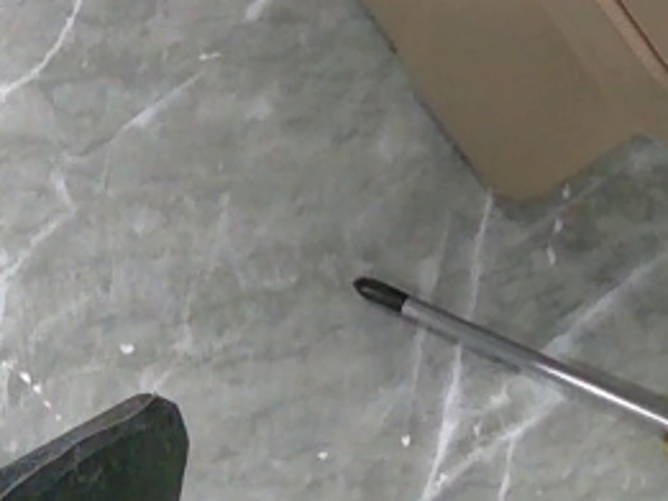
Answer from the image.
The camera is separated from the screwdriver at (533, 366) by 12.0 inches.
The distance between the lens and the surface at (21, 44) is 12.4 inches.
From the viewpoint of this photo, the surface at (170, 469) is 5.7 inches away.
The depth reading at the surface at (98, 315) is 12.0 inches.
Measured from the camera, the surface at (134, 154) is 12.3 inches away.
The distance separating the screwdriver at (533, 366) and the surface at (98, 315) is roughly 4.7 inches.
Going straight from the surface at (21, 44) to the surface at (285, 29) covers 2.8 inches.
